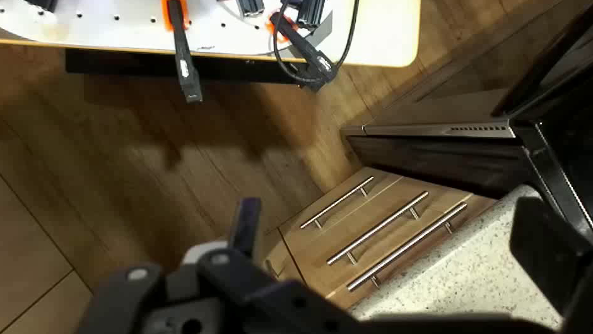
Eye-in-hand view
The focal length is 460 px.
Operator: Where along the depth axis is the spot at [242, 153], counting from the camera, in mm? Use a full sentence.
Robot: The spot at [242, 153] has a depth from the camera of 1385 millimeters.
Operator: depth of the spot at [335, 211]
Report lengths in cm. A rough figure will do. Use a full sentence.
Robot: Along the camera's viewing axis, the spot at [335, 211] is 111 centimeters out.
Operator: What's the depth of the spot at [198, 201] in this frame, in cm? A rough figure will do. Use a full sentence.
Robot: The camera sees the spot at [198, 201] at a depth of 137 centimeters.
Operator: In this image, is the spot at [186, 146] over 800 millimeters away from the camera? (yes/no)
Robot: Yes.
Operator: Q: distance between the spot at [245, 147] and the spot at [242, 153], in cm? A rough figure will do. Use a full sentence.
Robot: The spot at [245, 147] and the spot at [242, 153] are 2 centimeters apart.
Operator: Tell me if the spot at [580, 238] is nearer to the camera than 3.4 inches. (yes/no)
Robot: No.
